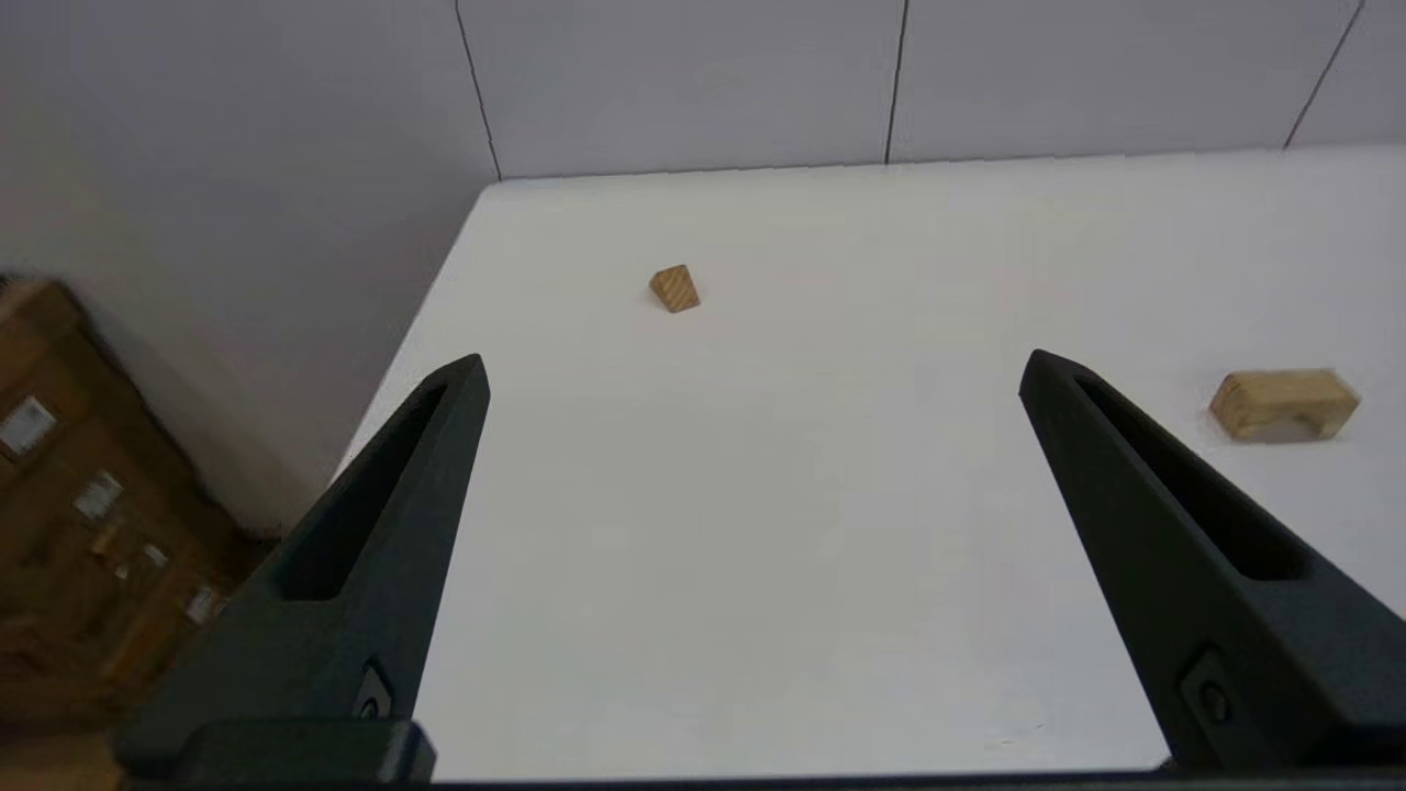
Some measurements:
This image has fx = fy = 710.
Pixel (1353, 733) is 26cm above the tabletop.
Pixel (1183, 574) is 25cm above the tabletop.
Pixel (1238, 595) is 26cm above the tabletop.
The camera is 32cm above the tabletop.
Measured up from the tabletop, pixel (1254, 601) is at 26cm.
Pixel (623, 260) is 0cm above the tabletop.
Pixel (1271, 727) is 25cm above the tabletop.
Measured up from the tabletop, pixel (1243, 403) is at 3cm.
